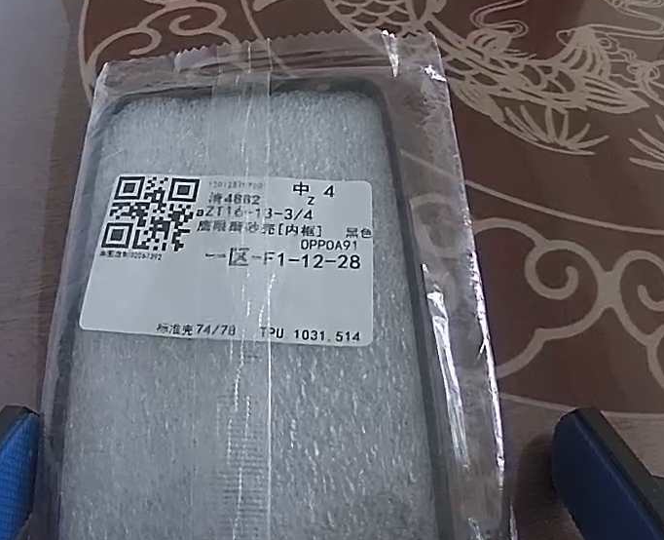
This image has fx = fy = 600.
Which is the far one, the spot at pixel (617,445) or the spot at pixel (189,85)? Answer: the spot at pixel (189,85)
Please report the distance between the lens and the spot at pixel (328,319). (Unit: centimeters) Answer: 11.3 cm
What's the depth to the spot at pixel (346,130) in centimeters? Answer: 13.6 cm
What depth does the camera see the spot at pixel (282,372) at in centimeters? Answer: 10.7 cm
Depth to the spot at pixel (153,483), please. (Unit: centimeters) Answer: 9.5 cm
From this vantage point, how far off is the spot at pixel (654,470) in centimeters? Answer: 11.3 cm
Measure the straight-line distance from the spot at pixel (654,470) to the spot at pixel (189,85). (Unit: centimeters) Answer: 14.4 cm
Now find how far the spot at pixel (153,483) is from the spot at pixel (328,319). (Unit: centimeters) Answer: 4.4 cm
